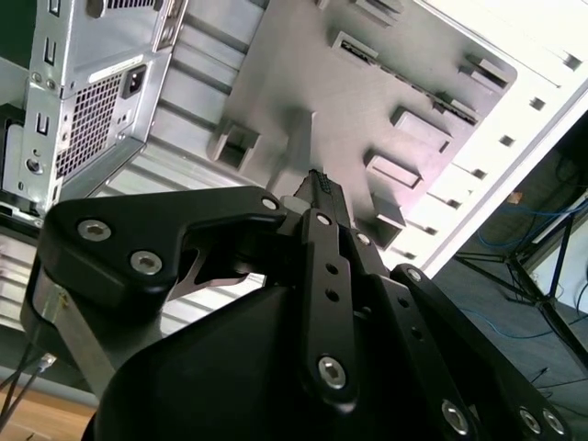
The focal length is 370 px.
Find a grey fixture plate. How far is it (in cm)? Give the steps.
Location: (292, 73)
Opposite edges: (247, 55), (461, 146)
Size in pixels = √((461 - 247)² + (146 - 55)²) = 233 px
True size ≈ 21.4 cm
Distance from the camera = focal length × true size / size in pixels = 370 × 21.4 / 233 = 34.0 cm
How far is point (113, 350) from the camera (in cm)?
6.8
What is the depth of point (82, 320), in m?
0.071
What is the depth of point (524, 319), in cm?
162.0
